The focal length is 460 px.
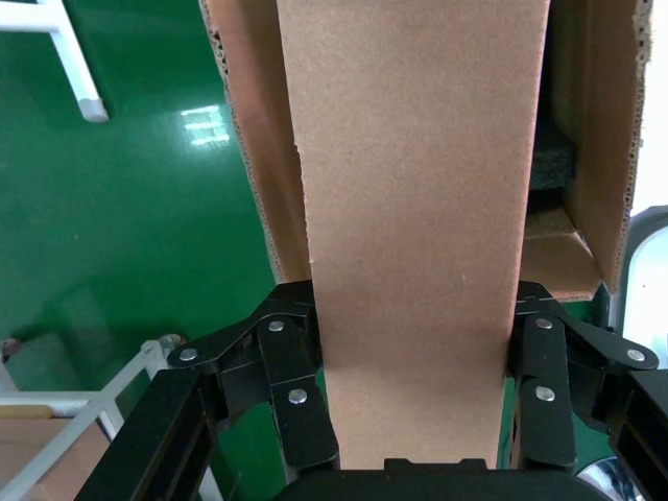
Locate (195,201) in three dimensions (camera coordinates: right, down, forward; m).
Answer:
(-0.352, -0.124, 1.201)

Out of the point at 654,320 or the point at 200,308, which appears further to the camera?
the point at 200,308

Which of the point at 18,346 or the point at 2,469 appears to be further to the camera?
the point at 18,346

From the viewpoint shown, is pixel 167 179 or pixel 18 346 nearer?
pixel 167 179

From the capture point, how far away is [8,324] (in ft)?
5.379

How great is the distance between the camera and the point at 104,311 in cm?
150.1

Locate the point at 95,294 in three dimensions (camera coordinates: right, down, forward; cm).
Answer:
(-73.4, 13.8, 146.7)

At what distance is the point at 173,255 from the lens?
51.65 inches

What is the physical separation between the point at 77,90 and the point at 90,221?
37.3cm

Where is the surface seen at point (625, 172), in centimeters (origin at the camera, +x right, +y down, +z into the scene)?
(21.6, -5.8, 31.8)

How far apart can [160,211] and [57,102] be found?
0.334m

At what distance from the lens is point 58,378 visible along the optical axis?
1.753 meters

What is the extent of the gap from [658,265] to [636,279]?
4.9cm

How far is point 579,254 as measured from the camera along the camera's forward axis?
424mm

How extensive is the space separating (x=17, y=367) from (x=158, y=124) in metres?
1.238

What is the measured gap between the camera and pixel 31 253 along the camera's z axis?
1.429 meters

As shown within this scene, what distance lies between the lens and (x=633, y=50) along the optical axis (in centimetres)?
28.6

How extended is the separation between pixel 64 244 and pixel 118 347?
40.1 centimetres

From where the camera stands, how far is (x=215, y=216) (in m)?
1.212

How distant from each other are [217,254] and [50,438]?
58.1 cm

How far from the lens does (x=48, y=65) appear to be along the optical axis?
3.588 feet
